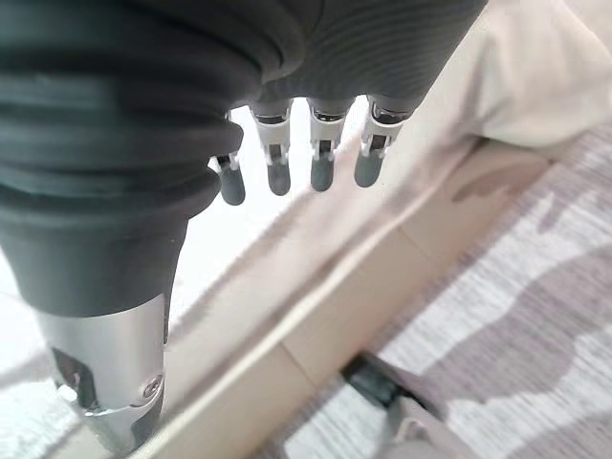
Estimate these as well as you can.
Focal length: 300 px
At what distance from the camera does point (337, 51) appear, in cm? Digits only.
7.6
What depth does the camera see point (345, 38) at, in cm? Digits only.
7.1
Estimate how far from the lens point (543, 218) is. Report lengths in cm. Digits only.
61.4
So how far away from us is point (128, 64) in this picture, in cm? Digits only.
4.1
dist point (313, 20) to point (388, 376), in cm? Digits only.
57.3
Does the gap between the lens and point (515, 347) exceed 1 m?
nope
